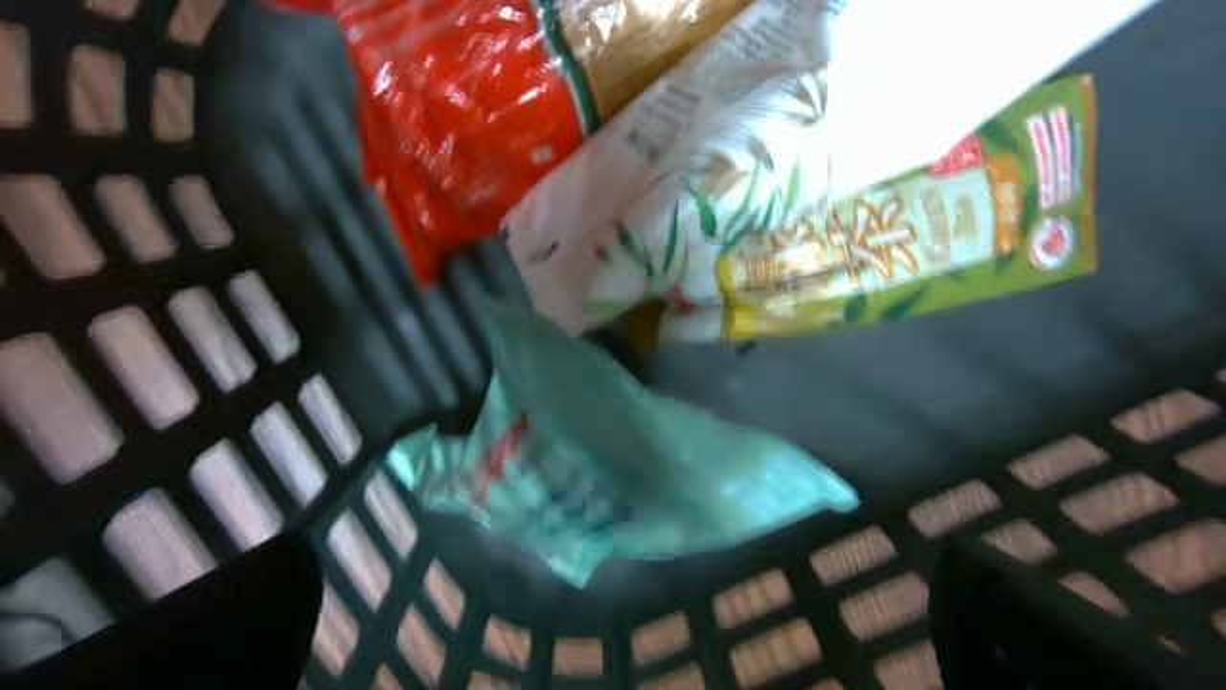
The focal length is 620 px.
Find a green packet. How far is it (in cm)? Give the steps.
Position in the image: (968, 230)
Endpoints: (717, 266), (1092, 172)
Apparent size = √((1092 − 717)² + (266 − 172)²) = 387 px
Physical size ≈ 10.3 cm
Depth = focal length × physical size / apparent size = 620 × 10.3 / 387 = 16.5 cm
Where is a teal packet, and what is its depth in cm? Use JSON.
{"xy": [598, 470], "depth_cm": 13.2}
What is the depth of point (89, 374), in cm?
12.0
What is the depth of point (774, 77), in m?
0.134
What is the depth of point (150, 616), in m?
0.068
